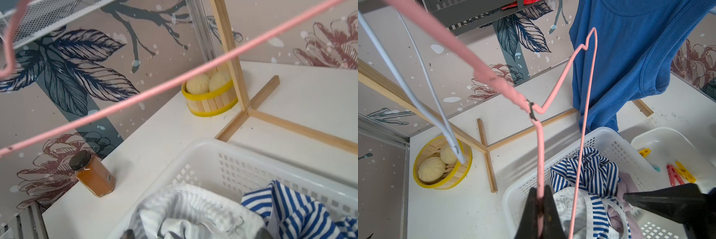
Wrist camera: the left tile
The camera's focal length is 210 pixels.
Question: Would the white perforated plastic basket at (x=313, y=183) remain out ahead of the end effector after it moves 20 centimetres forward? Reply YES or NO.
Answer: NO

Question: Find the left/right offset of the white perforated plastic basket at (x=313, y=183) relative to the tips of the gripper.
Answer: 0.136 metres right

